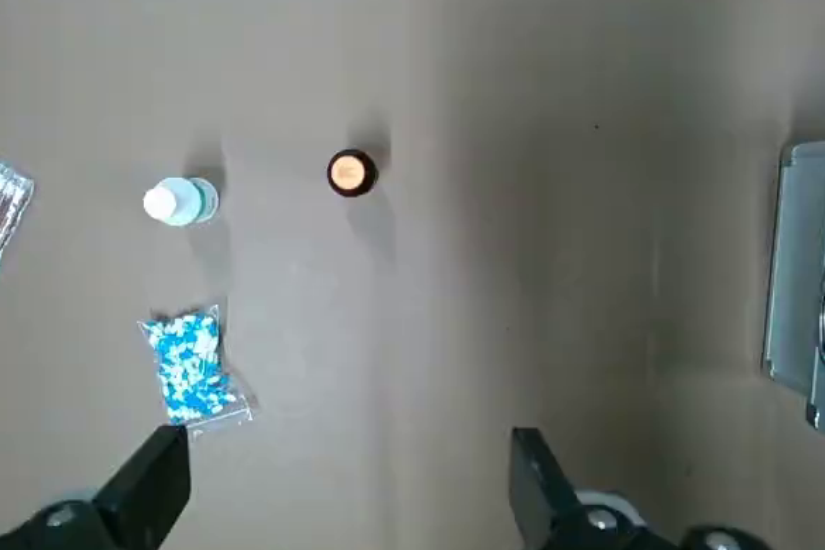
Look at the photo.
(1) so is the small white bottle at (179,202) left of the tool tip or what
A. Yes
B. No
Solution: A
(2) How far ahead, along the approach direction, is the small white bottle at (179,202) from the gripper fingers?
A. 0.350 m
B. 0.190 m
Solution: A
